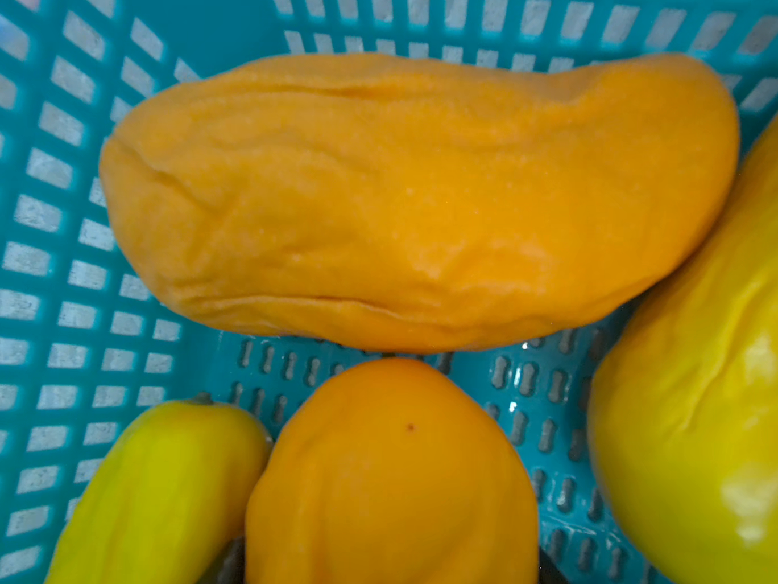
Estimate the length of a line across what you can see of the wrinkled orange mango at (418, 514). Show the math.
Physical size ≈ 5.8 cm
Edge pixels: (247, 514), (537, 514)
Apparent size = 537 - 247 = 290 px
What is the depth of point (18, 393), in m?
0.10
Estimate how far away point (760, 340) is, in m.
0.07
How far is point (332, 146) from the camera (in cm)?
7.4
